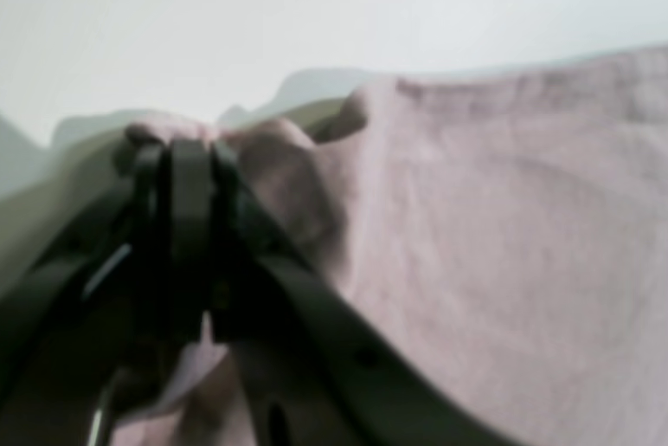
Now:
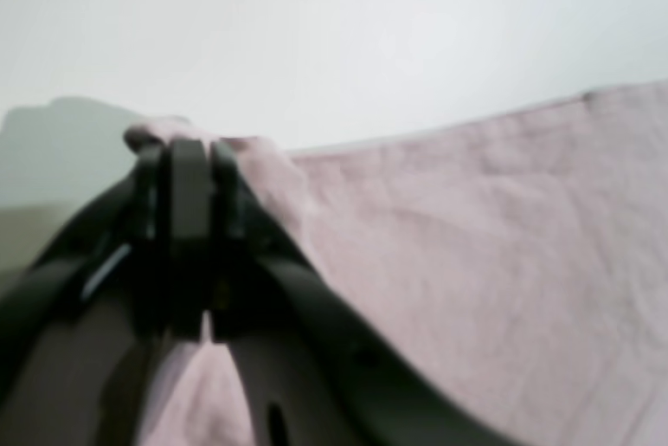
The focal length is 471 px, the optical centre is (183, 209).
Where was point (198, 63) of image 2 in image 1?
out of view
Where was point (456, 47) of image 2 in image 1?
out of view
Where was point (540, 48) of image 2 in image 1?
out of view
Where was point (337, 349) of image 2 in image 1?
on the gripper
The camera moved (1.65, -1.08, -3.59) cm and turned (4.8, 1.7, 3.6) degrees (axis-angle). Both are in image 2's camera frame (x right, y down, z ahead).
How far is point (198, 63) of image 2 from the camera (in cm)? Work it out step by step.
Same point in image 1: out of view, so can't triangulate
Estimated depth ≈ 17.3 cm
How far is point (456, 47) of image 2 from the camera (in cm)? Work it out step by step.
Same point in image 1: out of view, so can't triangulate
Estimated depth ≈ 20.7 cm
